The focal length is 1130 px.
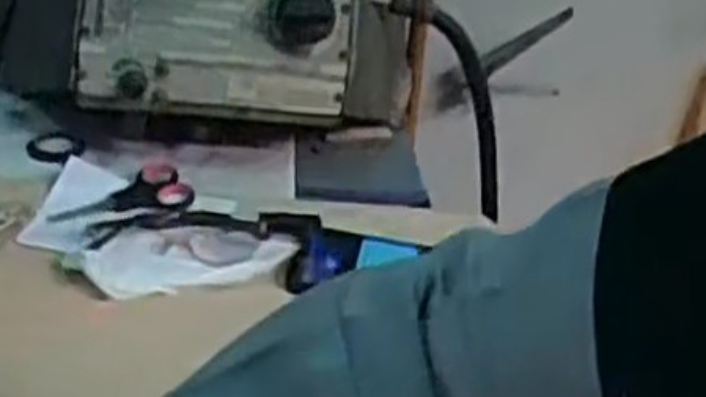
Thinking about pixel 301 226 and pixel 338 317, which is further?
pixel 301 226

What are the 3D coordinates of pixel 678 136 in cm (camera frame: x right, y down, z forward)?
(46.4, -8.9, 170.8)

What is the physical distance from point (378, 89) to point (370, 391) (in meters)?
0.676

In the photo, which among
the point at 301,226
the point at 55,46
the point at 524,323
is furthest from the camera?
the point at 55,46

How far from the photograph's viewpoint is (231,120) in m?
0.954

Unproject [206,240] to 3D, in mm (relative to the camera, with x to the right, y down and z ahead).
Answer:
(-109, 31, 841)

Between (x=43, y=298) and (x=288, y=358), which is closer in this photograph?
(x=288, y=358)

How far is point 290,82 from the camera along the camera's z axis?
0.923 metres

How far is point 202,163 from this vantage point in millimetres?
966

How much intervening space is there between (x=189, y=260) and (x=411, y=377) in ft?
1.657

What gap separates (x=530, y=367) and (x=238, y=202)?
60.7 centimetres

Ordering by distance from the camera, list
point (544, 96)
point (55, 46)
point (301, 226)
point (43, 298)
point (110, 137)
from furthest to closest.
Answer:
1. point (544, 96)
2. point (55, 46)
3. point (110, 137)
4. point (301, 226)
5. point (43, 298)

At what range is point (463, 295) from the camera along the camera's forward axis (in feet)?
1.076

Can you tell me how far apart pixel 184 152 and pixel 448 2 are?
46.3 centimetres

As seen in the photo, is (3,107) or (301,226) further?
(3,107)

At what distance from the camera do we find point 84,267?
2.651 ft

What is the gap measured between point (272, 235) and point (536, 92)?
775mm

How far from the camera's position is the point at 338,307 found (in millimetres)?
354

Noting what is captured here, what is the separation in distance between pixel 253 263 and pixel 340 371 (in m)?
0.491

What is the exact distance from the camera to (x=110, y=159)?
988mm

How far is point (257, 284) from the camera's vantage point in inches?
32.39

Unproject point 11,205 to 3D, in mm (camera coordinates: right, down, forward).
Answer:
(-273, 6, 886)

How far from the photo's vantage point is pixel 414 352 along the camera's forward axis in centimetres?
33.6
